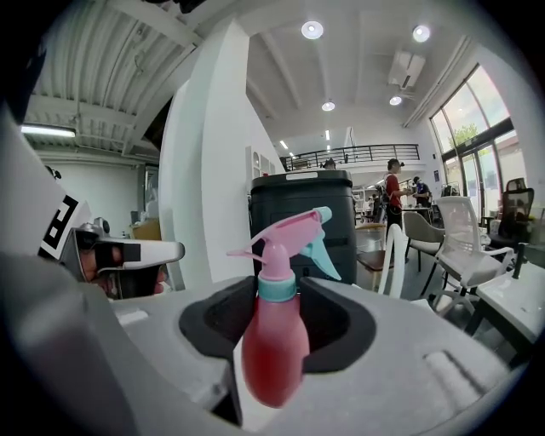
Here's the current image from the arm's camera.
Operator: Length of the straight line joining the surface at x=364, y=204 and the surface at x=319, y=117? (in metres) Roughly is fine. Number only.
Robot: 4.40
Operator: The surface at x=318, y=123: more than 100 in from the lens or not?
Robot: Yes
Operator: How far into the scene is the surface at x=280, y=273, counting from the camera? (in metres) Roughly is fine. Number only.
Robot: 0.10
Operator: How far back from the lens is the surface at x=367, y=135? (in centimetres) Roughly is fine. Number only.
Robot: 448
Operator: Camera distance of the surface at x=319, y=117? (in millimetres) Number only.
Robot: 4705
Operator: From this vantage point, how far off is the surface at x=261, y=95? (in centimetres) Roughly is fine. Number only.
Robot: 380
